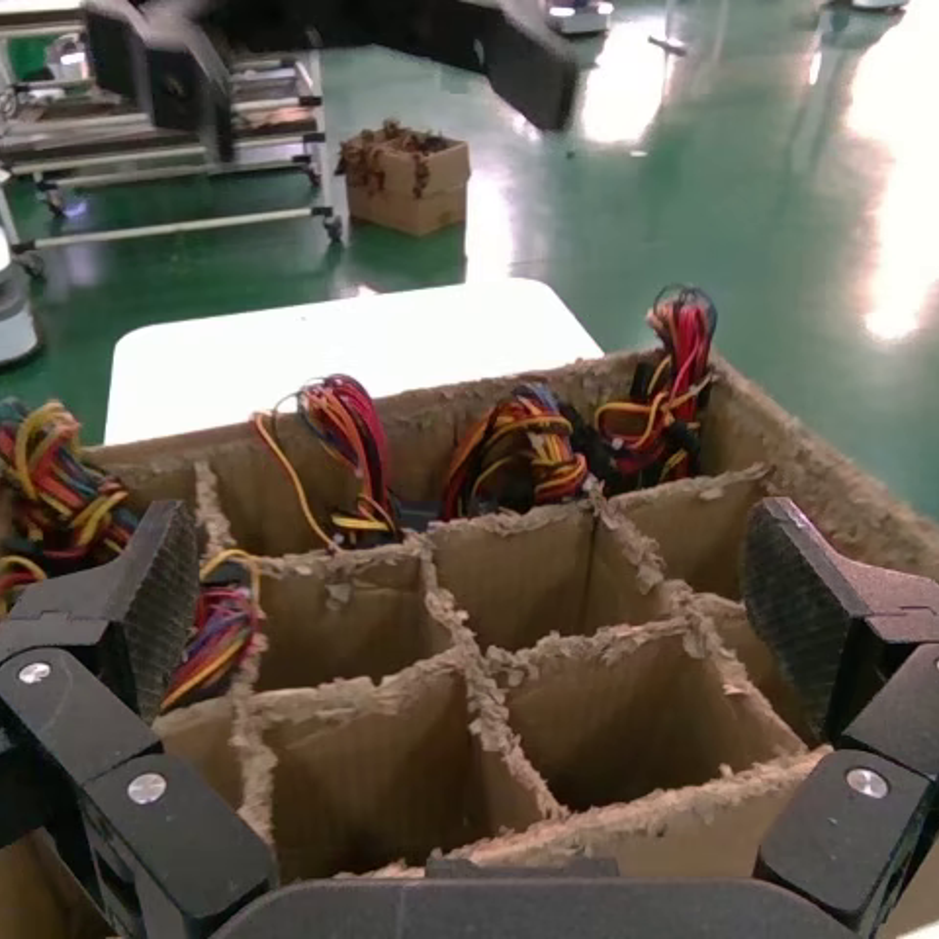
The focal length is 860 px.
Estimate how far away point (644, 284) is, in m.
2.783
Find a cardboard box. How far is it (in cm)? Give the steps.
Pixel: (405, 167)
Endpoints: (341, 162), (466, 196)
Span in the image = sqrt((466 - 341)^2 + (196 - 162)^2) = 130 px
Real span: about 51.1 cm
Depth = focal length * real span / span in the image = 860 * 51.1 / 130 = 338.0 cm
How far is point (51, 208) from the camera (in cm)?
344.5
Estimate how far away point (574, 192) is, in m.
3.457
